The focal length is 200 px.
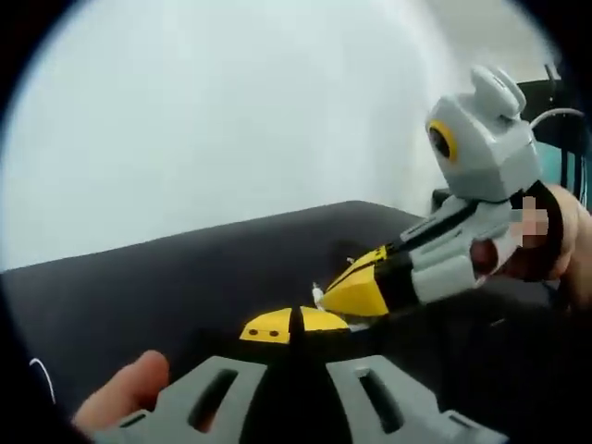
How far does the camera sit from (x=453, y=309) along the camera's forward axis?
4.76 inches

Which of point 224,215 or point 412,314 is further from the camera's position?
point 224,215

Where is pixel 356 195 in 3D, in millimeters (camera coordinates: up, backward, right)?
(72, -502, 149)

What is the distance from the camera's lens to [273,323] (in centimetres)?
8.5

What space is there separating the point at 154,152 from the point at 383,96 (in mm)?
594

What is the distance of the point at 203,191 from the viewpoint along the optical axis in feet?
0.928

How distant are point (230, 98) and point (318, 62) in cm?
22.0

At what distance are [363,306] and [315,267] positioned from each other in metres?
0.093

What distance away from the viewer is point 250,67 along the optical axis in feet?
0.832

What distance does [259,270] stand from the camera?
18.6 centimetres

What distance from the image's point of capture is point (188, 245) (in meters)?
0.226

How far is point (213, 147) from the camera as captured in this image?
27.1 cm

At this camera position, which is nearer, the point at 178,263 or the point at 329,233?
the point at 178,263

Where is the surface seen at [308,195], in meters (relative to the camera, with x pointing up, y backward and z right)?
(0.057, -0.409, 0.017)

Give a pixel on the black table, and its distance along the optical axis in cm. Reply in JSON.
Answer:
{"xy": [139, 287], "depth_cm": 13.3}

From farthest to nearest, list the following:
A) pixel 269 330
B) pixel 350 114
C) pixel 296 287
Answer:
pixel 350 114
pixel 296 287
pixel 269 330

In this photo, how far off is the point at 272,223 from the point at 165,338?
0.799 ft

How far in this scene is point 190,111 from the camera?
0.229 m
